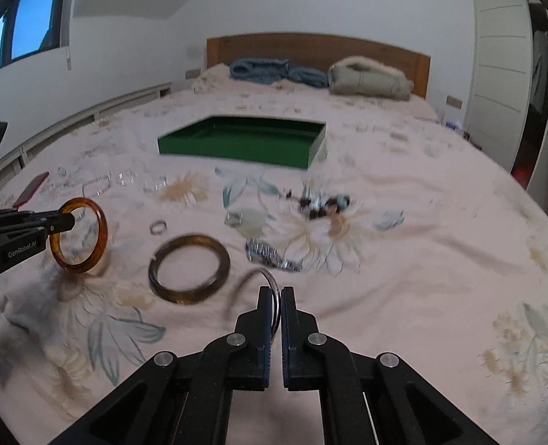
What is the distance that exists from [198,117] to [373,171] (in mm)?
606

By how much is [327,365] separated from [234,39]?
7.181 feet

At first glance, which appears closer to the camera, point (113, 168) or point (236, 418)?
point (236, 418)

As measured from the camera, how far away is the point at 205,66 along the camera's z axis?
1747 millimetres

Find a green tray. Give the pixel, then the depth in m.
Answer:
[241, 151], 0.367 m

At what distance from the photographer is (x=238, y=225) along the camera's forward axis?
9.71 inches

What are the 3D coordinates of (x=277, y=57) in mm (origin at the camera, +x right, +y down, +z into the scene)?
(24, -1336, 1544)

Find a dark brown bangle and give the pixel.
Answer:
[189, 267]

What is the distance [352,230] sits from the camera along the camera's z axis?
0.781 ft

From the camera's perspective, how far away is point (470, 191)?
1.094 feet

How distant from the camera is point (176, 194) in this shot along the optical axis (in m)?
0.294

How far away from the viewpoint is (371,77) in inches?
44.77

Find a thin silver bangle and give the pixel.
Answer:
(274, 288)

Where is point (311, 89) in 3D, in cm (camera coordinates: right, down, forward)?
(24.5, -87.5, 134.3)

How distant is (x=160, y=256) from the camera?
207mm

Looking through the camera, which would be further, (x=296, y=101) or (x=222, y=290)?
(x=296, y=101)

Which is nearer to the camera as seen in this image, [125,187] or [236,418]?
[236,418]

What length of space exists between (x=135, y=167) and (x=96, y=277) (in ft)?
0.902

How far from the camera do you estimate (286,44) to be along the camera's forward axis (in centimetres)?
147.0

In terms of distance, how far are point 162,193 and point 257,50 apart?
1854 mm
